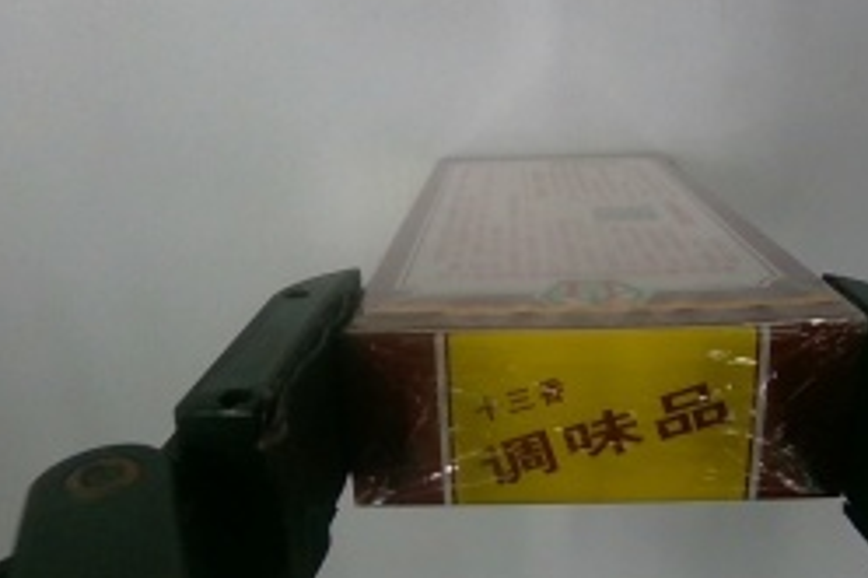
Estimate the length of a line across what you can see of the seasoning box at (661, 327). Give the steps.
Actual span ≈ 5.3 cm
Edge pixels: (347, 332), (862, 324)
Apparent span = √((862 − 347)² + (332 − 324)²) = 515 px
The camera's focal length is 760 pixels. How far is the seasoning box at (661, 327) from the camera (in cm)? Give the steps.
Distance = focal length × actual span / apparent span = 760 × 5.3 / 515 = 7.8 cm
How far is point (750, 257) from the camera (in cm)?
9.9
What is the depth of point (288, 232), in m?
0.20
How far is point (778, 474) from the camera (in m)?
0.08
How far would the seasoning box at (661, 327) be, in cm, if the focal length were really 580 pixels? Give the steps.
Distance = focal length × actual span / apparent span = 580 × 5.3 / 515 = 6.0 cm
